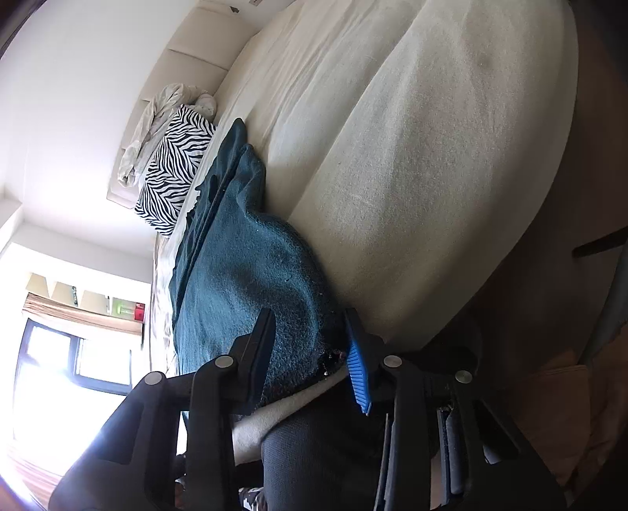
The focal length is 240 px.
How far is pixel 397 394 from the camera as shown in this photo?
0.064m

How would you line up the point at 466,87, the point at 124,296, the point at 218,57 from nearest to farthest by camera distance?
the point at 466,87 → the point at 218,57 → the point at 124,296

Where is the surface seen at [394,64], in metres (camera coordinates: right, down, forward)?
(0.069, -0.156, 0.144)

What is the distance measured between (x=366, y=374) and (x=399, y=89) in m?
0.175

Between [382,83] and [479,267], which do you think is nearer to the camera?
[479,267]

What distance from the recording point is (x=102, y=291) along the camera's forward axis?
2134 millimetres

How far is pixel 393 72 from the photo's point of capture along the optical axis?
143mm

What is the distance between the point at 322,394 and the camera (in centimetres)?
14.7

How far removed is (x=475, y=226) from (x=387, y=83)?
0.430 feet

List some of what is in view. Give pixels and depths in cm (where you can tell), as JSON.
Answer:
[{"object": "window", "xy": [74, 353]}, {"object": "zebra-striped pillow", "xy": [172, 177], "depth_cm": 93.3}]

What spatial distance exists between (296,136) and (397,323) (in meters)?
0.212

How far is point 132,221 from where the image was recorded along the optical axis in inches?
84.86

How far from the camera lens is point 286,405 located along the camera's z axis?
15.1cm

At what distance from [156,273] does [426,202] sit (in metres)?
1.417

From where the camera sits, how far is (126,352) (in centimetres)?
241.1

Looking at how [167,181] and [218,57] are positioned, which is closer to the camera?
[167,181]

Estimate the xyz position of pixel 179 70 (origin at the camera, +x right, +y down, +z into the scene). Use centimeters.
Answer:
(-107.2, -153.9, 136.7)

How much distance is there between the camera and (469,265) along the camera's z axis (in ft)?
0.337
